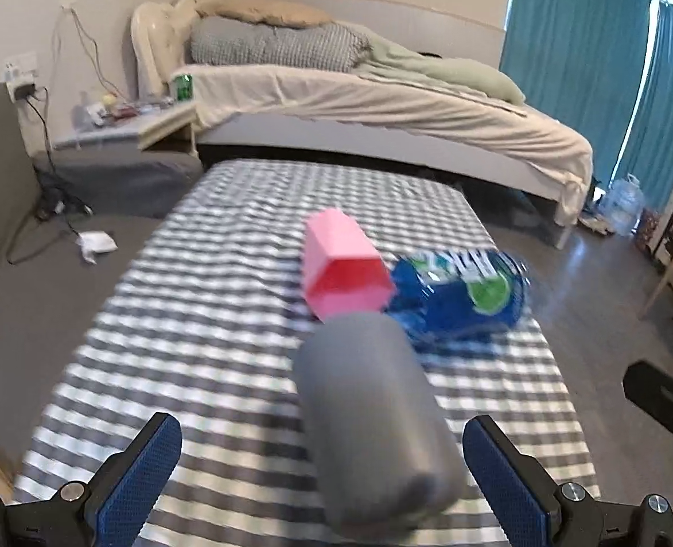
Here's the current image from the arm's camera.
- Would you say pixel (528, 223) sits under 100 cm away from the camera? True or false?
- false
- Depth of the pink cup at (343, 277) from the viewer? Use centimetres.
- ~25.0 cm
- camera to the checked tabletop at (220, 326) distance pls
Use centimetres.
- ~25.5 cm
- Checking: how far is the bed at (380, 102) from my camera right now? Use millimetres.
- ~1339 mm
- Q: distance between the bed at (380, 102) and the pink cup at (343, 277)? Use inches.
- ~51.8 in
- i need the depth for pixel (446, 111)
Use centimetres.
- ~132.5 cm
